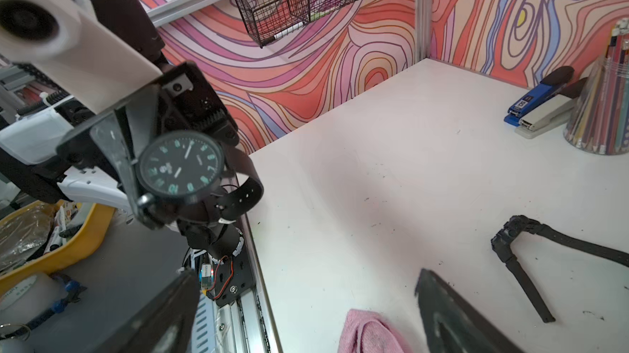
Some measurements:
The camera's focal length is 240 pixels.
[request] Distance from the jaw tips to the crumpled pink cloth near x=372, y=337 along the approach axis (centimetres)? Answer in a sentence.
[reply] The approach-axis offset between the TCP and the crumpled pink cloth near x=372, y=337 is 10.5 centimetres.
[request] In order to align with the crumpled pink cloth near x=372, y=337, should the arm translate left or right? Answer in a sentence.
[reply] From the hand's current position, the crumpled pink cloth near x=372, y=337 is to the right.
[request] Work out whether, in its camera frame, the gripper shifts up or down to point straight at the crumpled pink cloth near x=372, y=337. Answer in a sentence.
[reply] In the wrist camera image, pointing straight at the crumpled pink cloth near x=372, y=337 requires the gripper to move down.
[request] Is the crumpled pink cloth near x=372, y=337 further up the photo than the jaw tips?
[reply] No.
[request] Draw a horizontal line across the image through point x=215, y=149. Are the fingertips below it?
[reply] Yes.
